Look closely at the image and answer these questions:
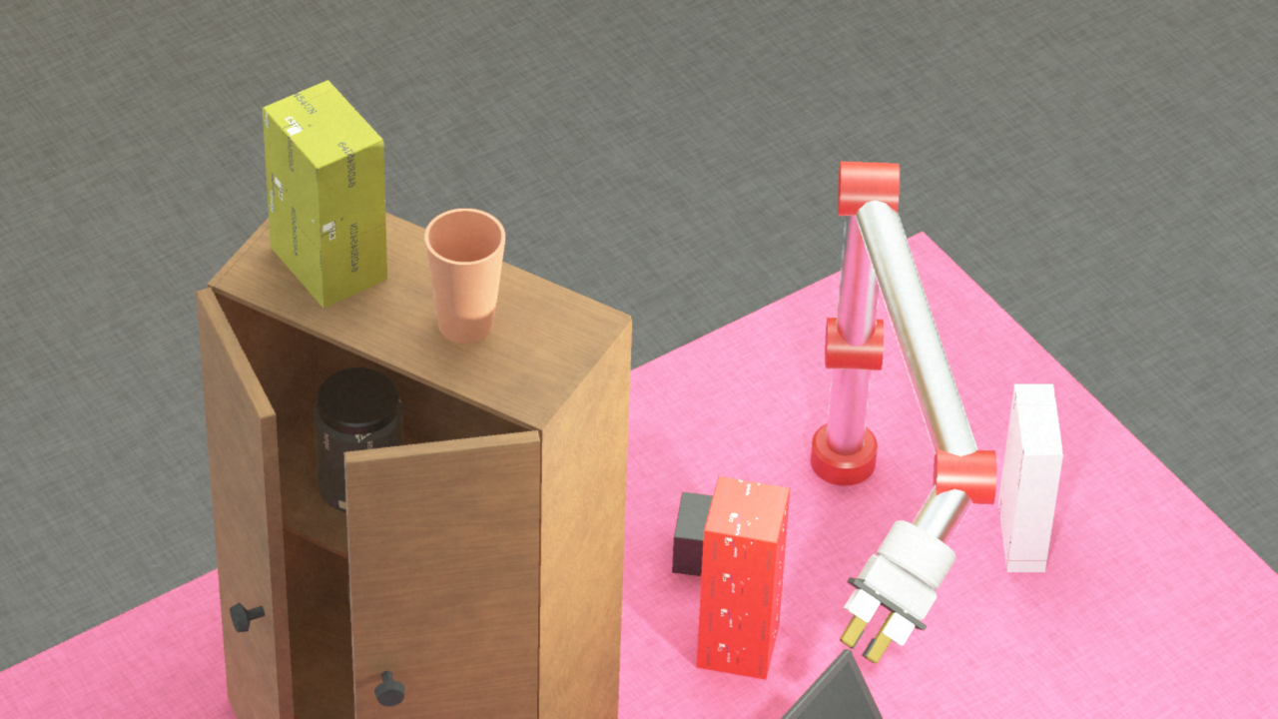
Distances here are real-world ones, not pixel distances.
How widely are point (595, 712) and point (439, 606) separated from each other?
0.354 metres

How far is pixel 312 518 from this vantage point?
143.55 inches

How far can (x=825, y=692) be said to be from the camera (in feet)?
12.063

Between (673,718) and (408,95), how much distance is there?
5.664ft

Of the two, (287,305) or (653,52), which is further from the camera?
(653,52)

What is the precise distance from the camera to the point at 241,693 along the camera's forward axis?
378.8cm

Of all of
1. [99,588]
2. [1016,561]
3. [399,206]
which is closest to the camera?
[1016,561]

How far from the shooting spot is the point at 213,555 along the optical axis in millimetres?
4803

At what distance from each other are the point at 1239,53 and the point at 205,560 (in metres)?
1.686

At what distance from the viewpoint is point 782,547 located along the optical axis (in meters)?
3.822

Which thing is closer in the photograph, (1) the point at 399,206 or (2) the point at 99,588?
(2) the point at 99,588

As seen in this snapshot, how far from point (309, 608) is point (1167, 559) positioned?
0.882 metres

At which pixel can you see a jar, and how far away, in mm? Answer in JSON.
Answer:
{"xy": [352, 424], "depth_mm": 3562}

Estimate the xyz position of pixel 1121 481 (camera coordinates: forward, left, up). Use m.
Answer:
(4.097, -0.506, -0.128)

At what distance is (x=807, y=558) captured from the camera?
13.162ft

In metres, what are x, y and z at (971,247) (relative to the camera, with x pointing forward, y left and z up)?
(5.214, -0.444, 0.150)

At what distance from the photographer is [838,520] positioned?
13.284 ft

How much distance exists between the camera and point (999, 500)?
13.317ft
